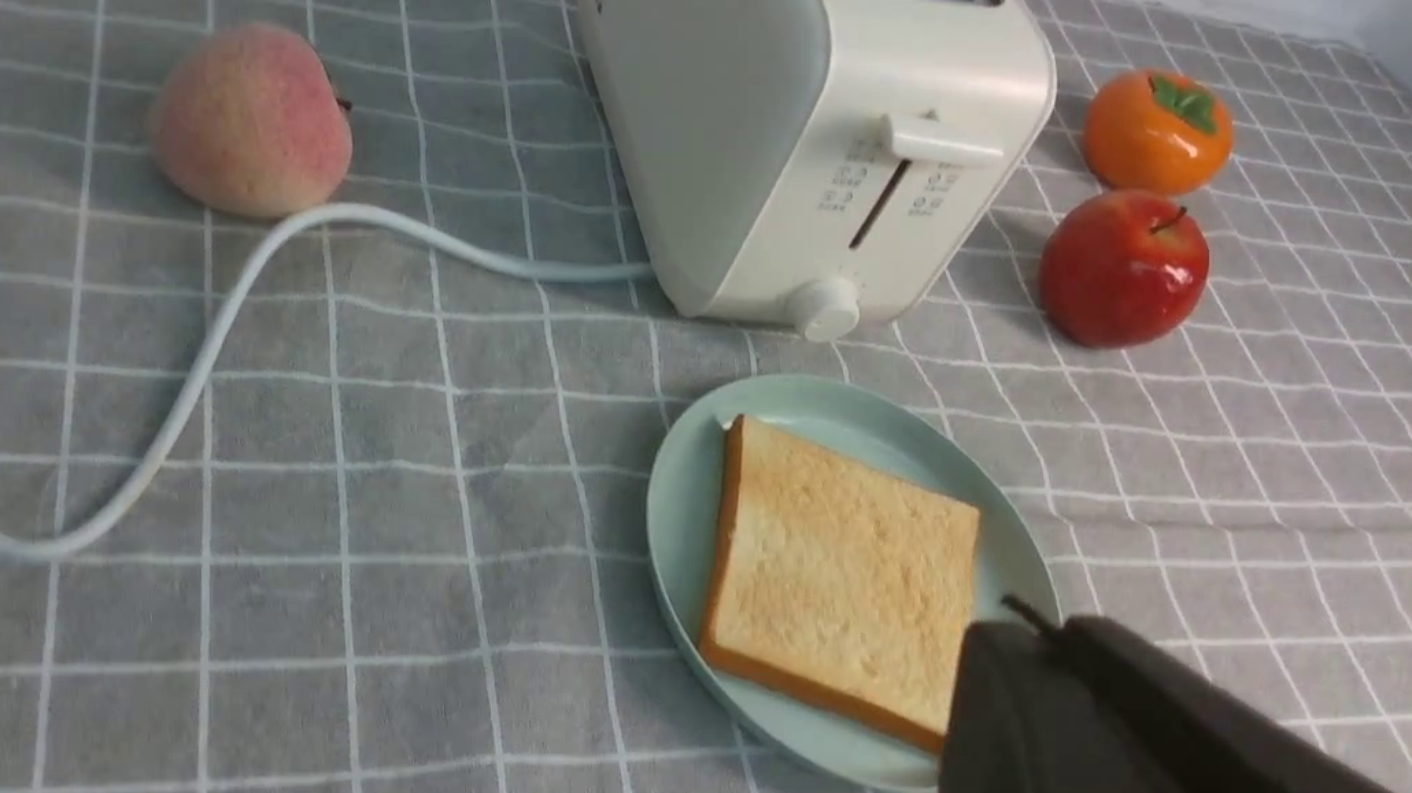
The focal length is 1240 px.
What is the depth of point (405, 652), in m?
0.43
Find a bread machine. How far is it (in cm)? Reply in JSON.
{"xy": [816, 40], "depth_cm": 44.2}
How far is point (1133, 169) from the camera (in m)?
0.71
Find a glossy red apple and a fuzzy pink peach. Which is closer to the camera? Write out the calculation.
Glossy red apple: pixel (1127, 252), depth ≈ 59.5 cm
Fuzzy pink peach: pixel (250, 129), depth ≈ 47.1 cm
Comparison: 47.1 < 59.5
Answer: fuzzy pink peach
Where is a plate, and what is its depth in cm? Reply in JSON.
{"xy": [841, 417], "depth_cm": 53.4}
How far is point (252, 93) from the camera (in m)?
0.47
